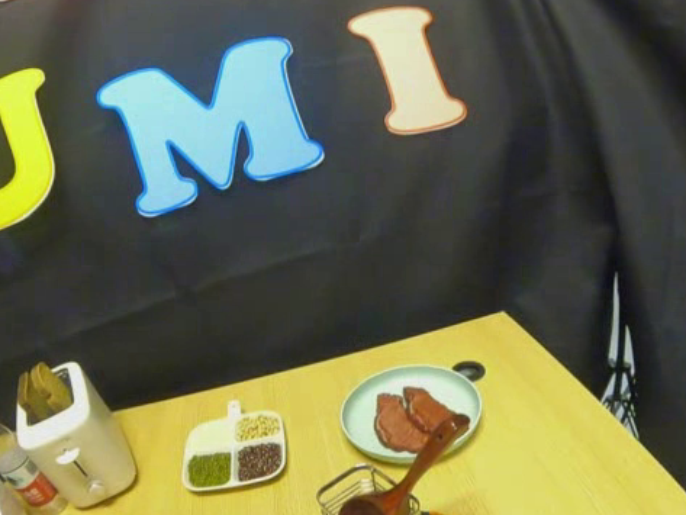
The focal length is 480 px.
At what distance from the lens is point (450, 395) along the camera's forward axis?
2.100ft

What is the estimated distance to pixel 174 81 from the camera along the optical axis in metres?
0.709

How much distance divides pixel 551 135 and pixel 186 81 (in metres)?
0.703

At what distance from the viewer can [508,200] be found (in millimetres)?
893

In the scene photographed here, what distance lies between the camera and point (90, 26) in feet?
2.074

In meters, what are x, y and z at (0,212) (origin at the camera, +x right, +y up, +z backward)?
(-0.607, 0.123, -0.671)

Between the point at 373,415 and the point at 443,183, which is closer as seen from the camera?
the point at 373,415

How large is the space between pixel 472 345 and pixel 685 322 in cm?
44.8

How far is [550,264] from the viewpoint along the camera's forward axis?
0.903m

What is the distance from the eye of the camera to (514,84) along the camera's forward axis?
2.727 feet

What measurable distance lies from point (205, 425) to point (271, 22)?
792mm

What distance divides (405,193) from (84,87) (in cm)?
61.7

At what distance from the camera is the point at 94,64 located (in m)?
0.657

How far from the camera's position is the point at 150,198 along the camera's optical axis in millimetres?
760

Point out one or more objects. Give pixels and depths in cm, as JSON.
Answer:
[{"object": "small bottle", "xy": [15, 472], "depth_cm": 46.7}]

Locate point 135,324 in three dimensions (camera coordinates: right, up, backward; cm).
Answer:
(-39.6, -13.6, -81.6)

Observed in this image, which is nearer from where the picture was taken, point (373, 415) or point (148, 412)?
point (373, 415)

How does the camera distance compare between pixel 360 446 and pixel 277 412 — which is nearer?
pixel 360 446
